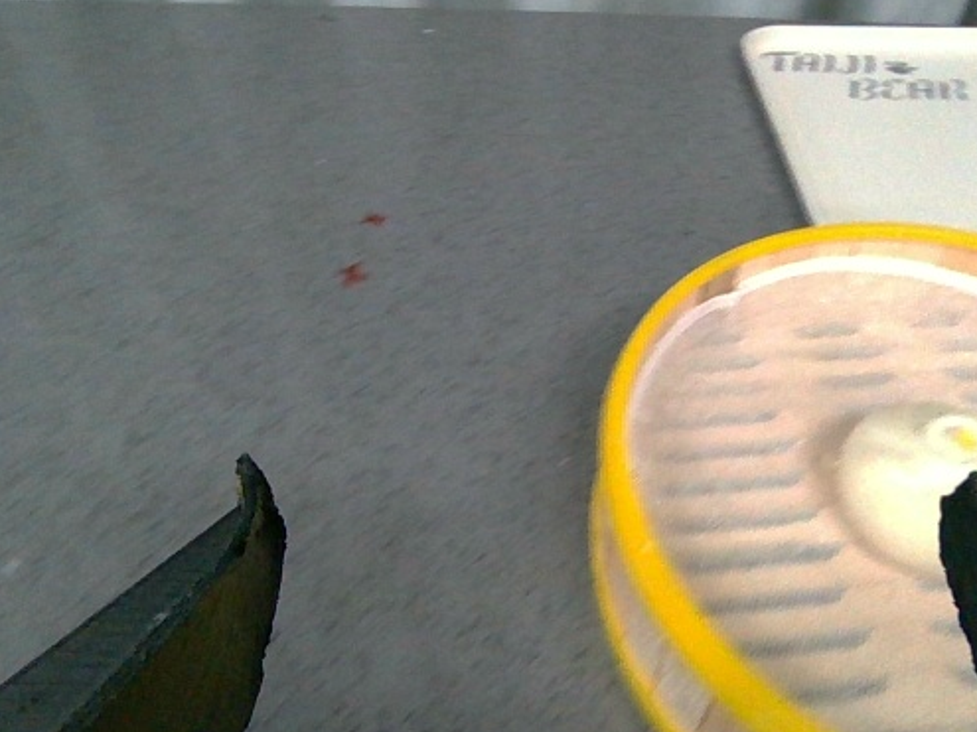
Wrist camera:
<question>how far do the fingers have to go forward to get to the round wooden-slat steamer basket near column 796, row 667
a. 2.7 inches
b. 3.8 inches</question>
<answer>a</answer>
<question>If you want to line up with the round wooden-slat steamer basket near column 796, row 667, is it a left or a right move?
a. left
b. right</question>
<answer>b</answer>
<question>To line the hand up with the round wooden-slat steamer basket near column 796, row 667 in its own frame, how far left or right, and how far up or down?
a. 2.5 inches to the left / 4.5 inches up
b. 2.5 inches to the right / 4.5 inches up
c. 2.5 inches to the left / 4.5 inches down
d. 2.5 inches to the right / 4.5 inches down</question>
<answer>d</answer>
